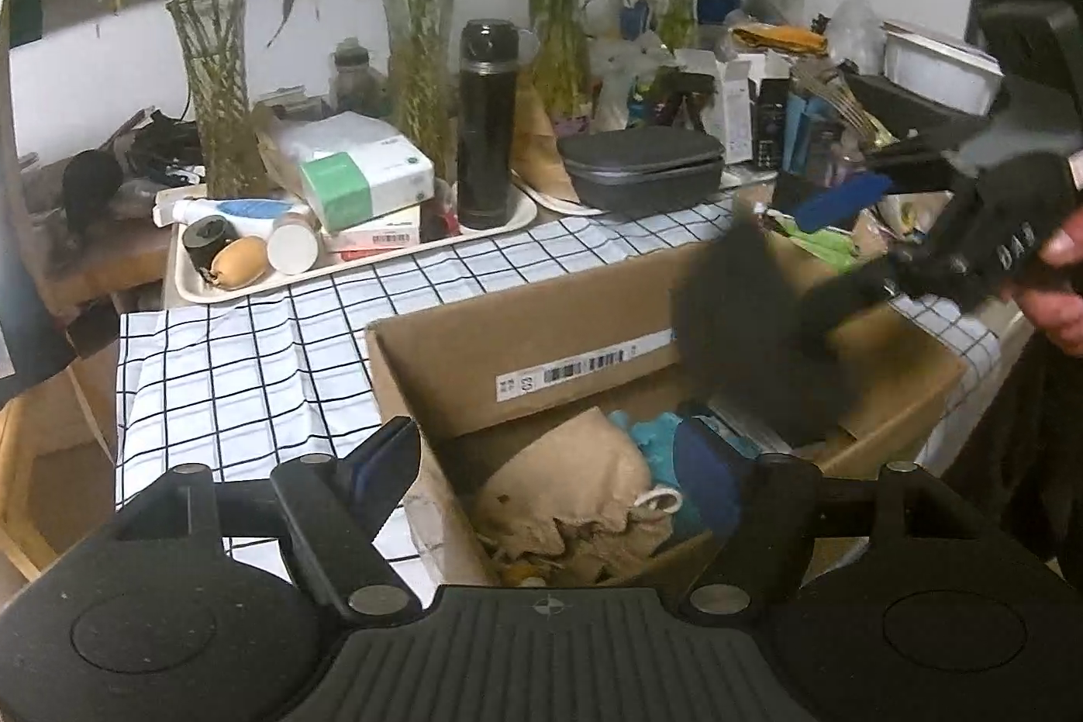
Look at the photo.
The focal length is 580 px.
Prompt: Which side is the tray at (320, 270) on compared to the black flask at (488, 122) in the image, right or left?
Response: left

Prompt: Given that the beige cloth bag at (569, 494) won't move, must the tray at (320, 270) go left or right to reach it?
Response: right

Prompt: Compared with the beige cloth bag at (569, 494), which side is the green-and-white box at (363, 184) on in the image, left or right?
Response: left

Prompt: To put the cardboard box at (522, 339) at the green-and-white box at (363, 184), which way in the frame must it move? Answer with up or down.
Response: up

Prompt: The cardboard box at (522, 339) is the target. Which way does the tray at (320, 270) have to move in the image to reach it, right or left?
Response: right

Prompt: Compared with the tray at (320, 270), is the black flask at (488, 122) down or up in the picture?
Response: up

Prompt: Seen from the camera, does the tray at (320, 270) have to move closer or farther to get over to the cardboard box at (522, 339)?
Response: closer

